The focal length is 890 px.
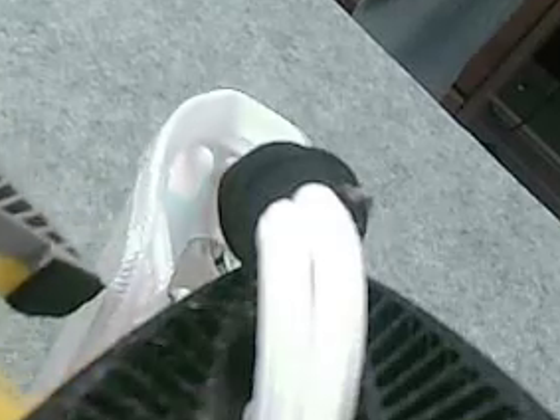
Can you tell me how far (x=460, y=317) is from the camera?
49.3 centimetres

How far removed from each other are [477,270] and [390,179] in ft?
0.242

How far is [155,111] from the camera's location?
498mm

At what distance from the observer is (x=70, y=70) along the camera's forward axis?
0.491 metres

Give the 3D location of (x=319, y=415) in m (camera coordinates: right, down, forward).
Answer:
(0.005, 0.025, 0.114)

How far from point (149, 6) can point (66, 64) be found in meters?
0.067

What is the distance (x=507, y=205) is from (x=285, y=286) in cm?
45.2

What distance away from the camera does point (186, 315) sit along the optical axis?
4.73 inches

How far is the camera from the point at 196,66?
52.0cm

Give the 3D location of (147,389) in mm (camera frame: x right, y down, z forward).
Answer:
(-15, 20, 106)

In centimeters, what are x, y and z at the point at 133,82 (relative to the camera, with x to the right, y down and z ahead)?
(-8.0, -7.1, 50.0)

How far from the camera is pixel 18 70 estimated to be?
1.582 ft

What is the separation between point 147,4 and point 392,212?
18.8 centimetres

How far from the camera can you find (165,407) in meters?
0.103

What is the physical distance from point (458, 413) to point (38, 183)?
383 mm

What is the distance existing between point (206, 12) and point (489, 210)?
0.212 metres

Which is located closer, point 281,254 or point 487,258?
point 281,254

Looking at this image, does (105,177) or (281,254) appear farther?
(105,177)

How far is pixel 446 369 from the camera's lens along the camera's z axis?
0.109 m

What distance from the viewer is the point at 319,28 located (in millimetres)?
575
